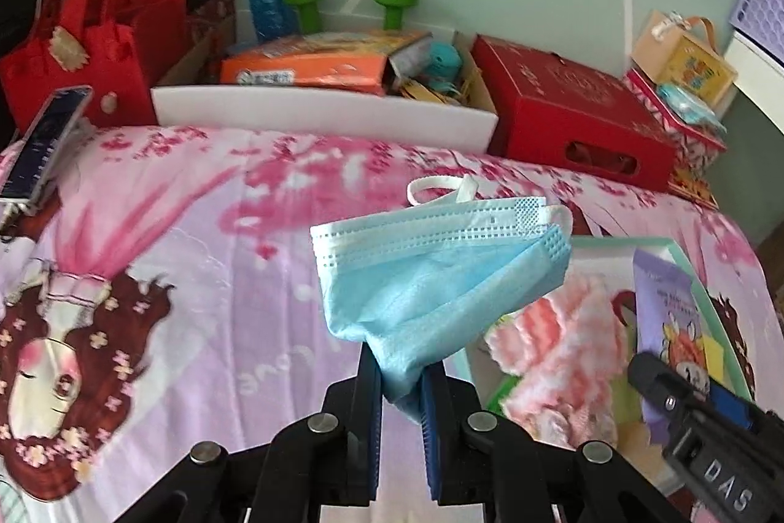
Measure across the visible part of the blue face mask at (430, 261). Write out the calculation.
Physical size ≈ 6.7 cm
Edge pixels: (344, 339), (499, 199)
Size in the image = √((499 - 344)² + (339 - 199)²) = 209 px
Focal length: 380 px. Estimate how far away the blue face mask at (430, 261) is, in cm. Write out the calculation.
Distance from the camera = focal length · physical size / size in the image = 380 · 6.7 / 209 = 12.2 cm
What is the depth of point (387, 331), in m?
0.11
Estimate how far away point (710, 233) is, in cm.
41.6
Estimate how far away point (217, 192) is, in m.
0.31
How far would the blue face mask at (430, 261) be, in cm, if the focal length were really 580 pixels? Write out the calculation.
Distance from the camera = focal length · physical size / size in the image = 580 · 6.7 / 209 = 18.6 cm
